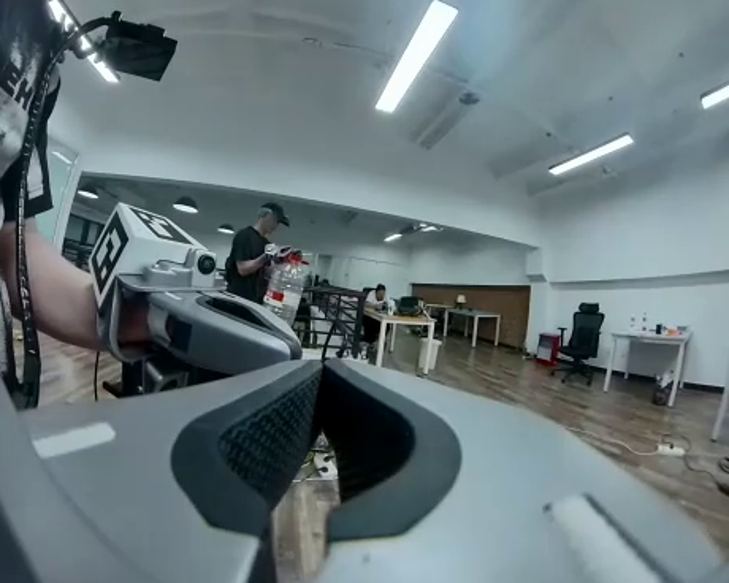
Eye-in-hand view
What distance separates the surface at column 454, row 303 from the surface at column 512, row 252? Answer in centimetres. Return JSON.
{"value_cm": 193.7}
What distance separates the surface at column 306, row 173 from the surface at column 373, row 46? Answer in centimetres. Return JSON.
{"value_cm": 181.3}
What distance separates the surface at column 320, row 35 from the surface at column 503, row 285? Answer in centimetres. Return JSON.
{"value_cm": 587.7}
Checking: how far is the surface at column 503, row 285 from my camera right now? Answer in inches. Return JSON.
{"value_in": 212.9}
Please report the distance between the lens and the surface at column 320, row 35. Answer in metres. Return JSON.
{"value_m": 1.698}
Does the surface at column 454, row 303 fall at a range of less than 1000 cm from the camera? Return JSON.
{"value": true}
